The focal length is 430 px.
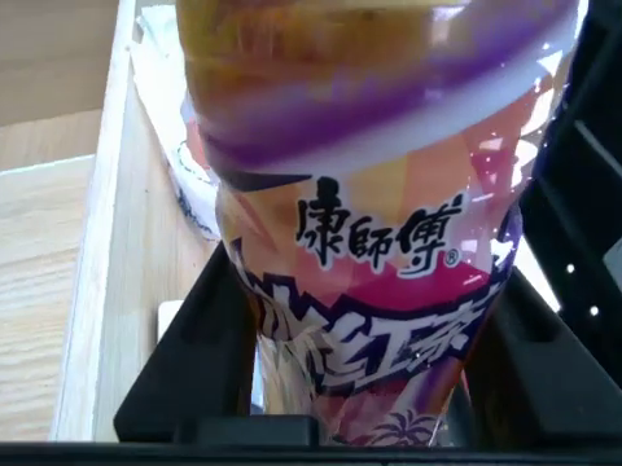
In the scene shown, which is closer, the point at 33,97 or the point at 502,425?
the point at 502,425

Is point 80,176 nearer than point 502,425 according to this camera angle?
No

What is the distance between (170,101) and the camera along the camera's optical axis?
45.4cm

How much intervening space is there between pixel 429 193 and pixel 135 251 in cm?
32.1

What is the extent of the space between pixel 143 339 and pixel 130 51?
0.282 metres

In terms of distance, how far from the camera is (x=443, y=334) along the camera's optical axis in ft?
0.254

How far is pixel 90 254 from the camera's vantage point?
11.31 inches

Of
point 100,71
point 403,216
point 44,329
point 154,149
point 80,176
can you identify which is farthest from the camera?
point 100,71

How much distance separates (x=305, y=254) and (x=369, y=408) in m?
0.040

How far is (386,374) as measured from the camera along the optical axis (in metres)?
0.081

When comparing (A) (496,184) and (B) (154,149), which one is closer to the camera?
(A) (496,184)

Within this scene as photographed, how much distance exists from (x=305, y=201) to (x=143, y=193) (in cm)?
35.7

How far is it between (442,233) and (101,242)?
288 mm

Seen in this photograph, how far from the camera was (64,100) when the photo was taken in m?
1.074

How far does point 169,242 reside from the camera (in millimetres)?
422

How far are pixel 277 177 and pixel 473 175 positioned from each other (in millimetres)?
28

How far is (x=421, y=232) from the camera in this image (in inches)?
2.52

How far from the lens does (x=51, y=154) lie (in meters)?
1.153

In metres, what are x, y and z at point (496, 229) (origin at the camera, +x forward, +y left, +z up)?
(0.068, -0.030, 0.001)

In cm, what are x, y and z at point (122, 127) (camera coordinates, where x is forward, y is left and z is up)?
(37.1, 16.3, 9.2)

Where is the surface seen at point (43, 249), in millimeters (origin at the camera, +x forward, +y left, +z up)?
(297, 185, -11)

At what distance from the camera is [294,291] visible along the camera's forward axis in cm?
7.3

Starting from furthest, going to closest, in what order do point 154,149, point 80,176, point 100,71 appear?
point 100,71 > point 154,149 > point 80,176
